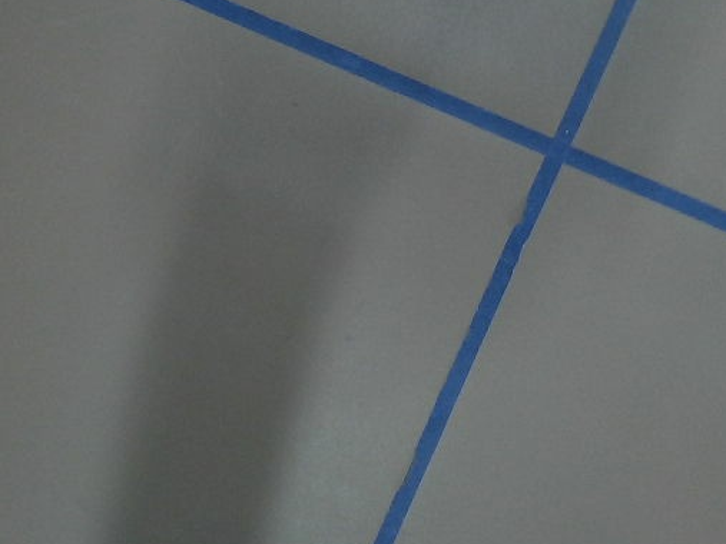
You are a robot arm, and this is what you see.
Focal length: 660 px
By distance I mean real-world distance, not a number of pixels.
<question>dist point <288, 92> to point <413, 360>? Reply in plain English.</question>
<answer>Around 16.2 cm.</answer>
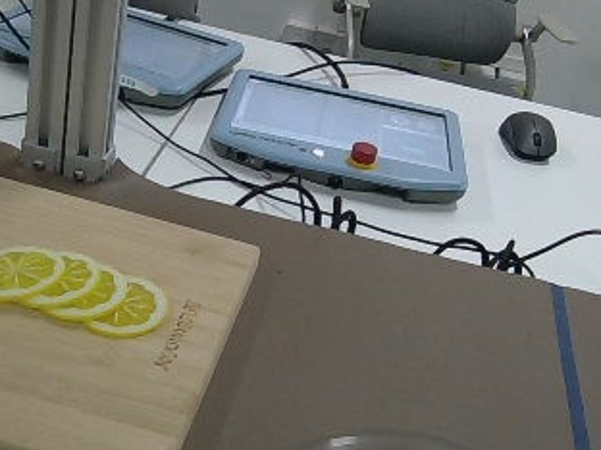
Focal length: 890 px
<question>dist point <576, 133> to point <388, 431>? Reply in plain English.</question>
<answer>Around 86.3 cm.</answer>
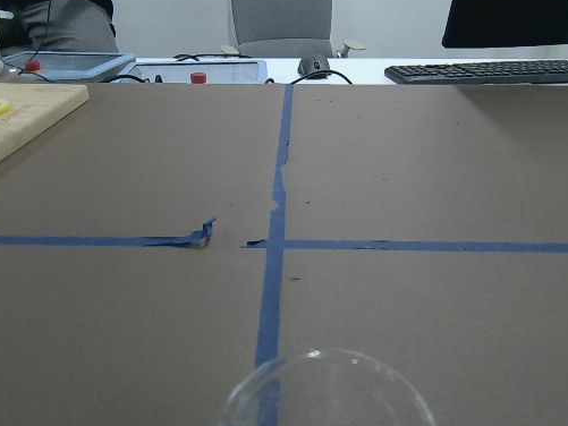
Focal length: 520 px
<question>dist point <455, 0> to point <81, 307>? Reply in plain English.</question>
<answer>Around 62.6 cm.</answer>
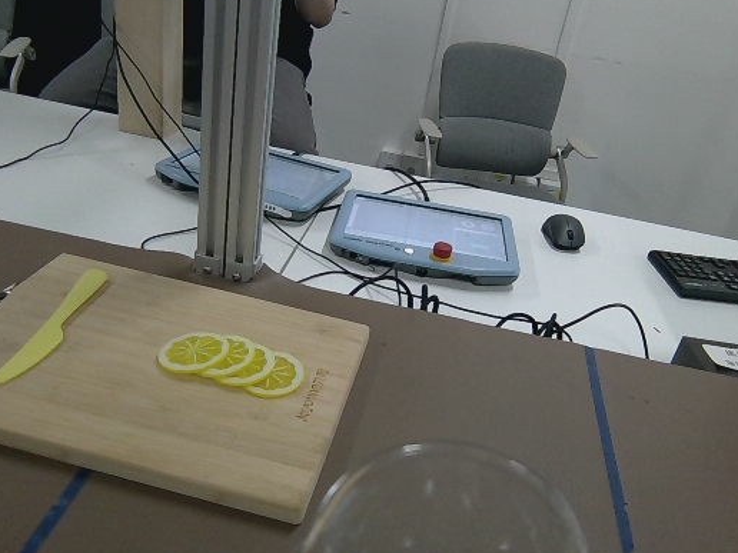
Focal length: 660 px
<question>dist point <630, 222> to point <598, 330>? Reply in plain English.</question>
<answer>Around 47.5 cm.</answer>
